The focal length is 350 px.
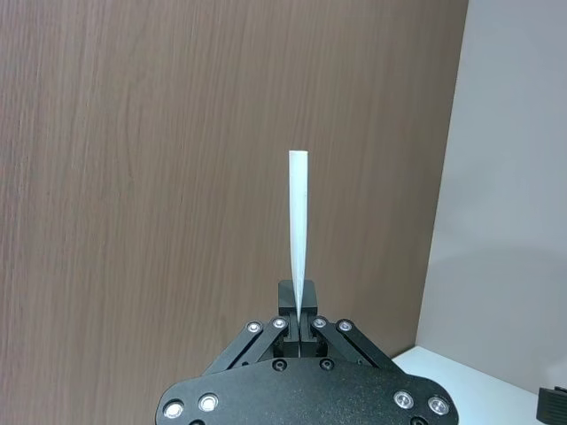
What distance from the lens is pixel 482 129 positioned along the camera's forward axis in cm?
63.4

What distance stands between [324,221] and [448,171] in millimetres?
359

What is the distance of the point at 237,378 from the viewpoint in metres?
0.114

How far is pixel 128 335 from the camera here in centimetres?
30.2

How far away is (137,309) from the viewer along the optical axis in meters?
0.305

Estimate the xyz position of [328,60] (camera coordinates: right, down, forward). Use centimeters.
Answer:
(5.6, -18.8, 42.4)

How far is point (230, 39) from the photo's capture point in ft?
1.075

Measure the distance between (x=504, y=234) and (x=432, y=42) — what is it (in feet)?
1.186

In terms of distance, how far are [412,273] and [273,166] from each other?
45.9 centimetres

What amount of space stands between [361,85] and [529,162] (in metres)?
0.335

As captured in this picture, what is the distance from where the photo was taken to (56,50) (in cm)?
23.2

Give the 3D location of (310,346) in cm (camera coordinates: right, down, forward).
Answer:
(1.2, 5.8, 15.1)

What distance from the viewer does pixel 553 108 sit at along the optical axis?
0.556 metres

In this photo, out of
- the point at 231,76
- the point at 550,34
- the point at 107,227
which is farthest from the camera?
the point at 550,34

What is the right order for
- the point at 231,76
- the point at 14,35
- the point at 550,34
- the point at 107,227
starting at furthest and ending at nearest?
the point at 550,34 > the point at 231,76 > the point at 107,227 > the point at 14,35

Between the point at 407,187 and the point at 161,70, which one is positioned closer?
the point at 161,70

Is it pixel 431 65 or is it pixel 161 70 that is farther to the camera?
pixel 431 65

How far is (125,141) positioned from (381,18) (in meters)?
0.398

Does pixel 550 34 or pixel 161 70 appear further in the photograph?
pixel 550 34

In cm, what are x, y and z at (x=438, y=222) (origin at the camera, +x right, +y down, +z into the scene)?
(32.0, 1.7, 71.4)

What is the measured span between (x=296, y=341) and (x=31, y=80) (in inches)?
9.25

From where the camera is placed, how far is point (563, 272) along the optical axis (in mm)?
564

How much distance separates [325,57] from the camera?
1.380 feet
